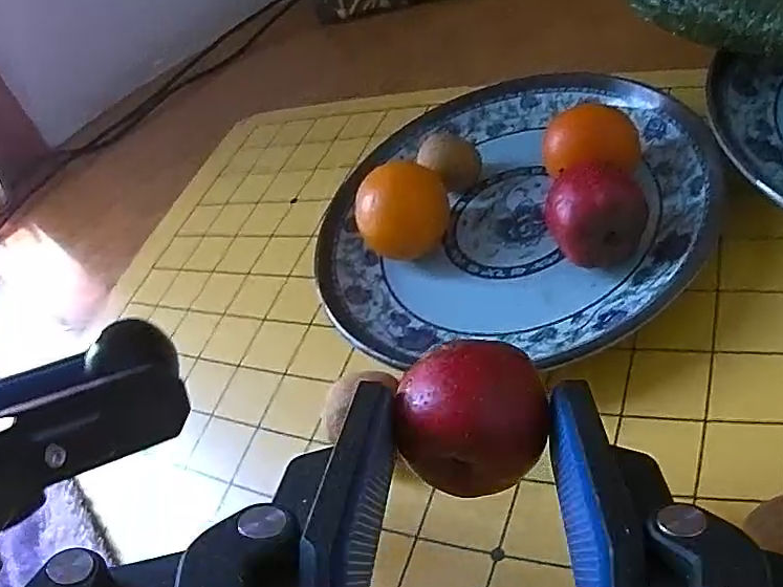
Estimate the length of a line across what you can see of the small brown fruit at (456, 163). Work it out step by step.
Real span ≈ 2.5 cm
Edge pixels: (427, 137), (476, 181)
Apparent span = √((476 − 427)² + (181 − 137)²) = 66 px
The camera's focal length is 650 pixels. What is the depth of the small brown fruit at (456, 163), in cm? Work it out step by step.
Depth = focal length × real span / apparent span = 650 × 2.5 / 66 = 24.6 cm
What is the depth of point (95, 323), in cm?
28.0
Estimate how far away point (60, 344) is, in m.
0.281
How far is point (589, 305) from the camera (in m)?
0.195
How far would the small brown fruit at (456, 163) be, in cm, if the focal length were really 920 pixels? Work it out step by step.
Depth = focal length × real span / apparent span = 920 × 2.5 / 66 = 34.8 cm
